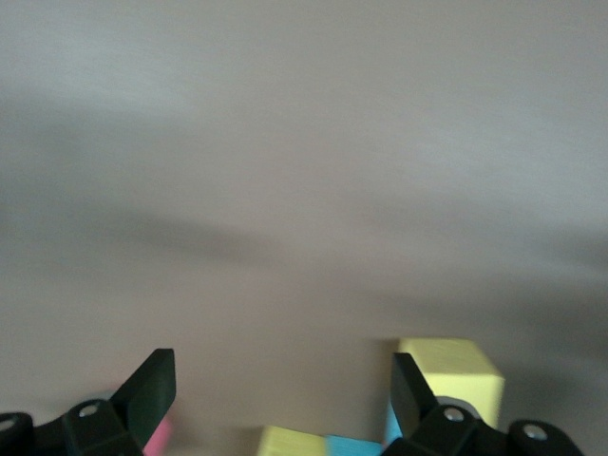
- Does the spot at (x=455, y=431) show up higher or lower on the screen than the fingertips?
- Lower
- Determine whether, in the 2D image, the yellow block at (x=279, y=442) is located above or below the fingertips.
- Below
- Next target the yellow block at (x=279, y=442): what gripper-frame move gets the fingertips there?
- Left 0.016 m; down 0.155 m; forward 0.174 m
